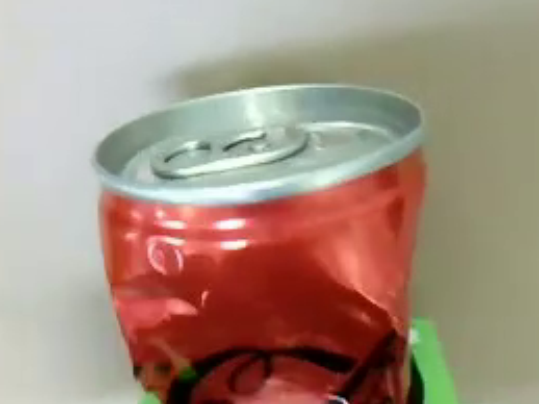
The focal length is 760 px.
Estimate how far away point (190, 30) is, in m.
0.15
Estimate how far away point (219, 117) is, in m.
0.13
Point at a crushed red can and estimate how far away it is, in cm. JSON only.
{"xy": [259, 209], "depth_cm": 11.3}
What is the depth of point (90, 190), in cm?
16.3
